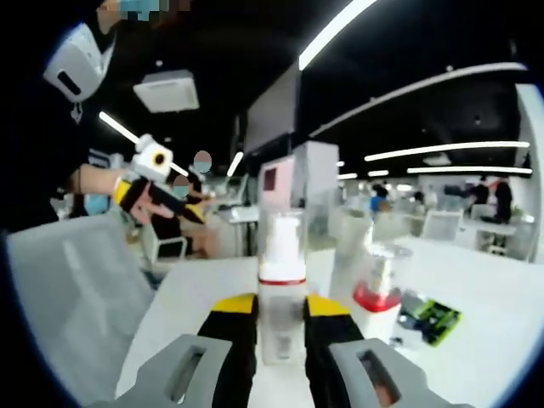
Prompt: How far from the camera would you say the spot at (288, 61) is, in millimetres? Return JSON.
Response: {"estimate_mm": 1876}

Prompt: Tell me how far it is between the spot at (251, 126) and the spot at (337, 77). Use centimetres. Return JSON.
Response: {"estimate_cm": 227.6}

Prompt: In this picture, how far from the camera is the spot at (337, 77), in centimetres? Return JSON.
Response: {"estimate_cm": 218.6}

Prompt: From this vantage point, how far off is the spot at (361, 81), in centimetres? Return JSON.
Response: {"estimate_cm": 215.0}

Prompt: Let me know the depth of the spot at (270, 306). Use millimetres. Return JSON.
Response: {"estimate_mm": 96}

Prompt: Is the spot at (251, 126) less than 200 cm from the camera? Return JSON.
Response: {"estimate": true}

